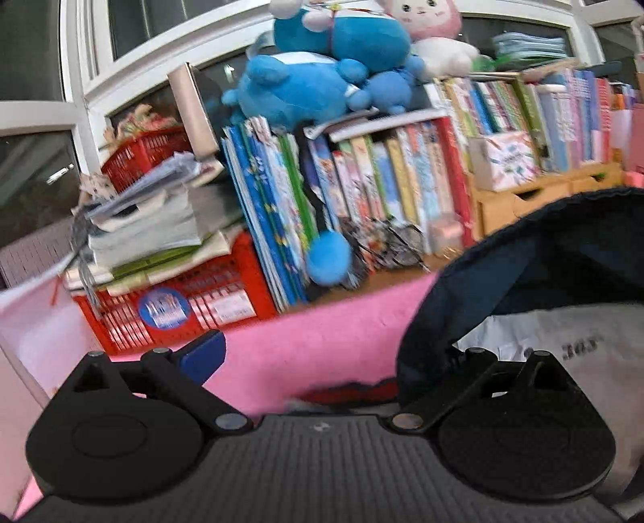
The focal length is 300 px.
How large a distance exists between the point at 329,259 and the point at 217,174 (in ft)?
0.682

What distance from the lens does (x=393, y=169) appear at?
0.463 metres

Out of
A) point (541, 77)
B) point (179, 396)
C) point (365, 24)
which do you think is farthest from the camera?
point (541, 77)

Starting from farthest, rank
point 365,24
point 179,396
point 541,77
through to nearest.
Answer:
point 541,77
point 365,24
point 179,396

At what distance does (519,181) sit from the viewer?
0.434 metres

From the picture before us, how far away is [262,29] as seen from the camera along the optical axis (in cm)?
47.7

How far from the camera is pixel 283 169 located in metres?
0.418

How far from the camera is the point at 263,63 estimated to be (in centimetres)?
34.1

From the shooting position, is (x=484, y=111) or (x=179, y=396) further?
(x=484, y=111)

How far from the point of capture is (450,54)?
16.22 inches

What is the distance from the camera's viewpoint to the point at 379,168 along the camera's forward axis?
0.459 m

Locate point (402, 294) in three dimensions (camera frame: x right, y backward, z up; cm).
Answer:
(11.3, -40.7, -4.7)

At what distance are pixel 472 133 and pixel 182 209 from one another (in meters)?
0.489

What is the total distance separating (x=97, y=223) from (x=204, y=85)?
0.913 ft

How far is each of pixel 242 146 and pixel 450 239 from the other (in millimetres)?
355

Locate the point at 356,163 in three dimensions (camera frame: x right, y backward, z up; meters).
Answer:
(0.055, -0.447, 0.150)

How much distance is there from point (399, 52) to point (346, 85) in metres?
0.110

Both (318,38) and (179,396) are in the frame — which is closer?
(179,396)

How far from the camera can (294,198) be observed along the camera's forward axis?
17.06 inches

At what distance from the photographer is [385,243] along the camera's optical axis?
476 mm

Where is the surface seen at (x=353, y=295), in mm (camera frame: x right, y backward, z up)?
(49, -451, -53)

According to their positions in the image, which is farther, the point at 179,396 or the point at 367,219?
the point at 367,219

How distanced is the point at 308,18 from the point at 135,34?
0.571m
